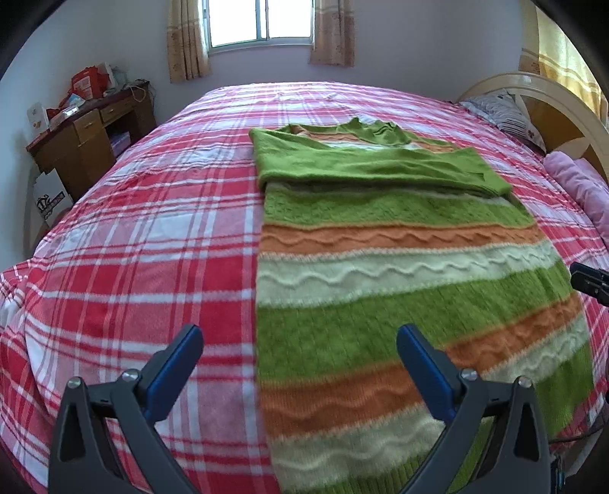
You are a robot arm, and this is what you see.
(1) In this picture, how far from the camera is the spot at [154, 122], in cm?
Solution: 160.1 centimetres
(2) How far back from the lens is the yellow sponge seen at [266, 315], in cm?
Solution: I can't spot any yellow sponge.
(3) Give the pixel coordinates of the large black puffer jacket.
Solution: I can't answer that: there isn't a large black puffer jacket in the photo.
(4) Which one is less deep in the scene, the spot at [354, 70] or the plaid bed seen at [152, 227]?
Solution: The plaid bed seen at [152, 227]
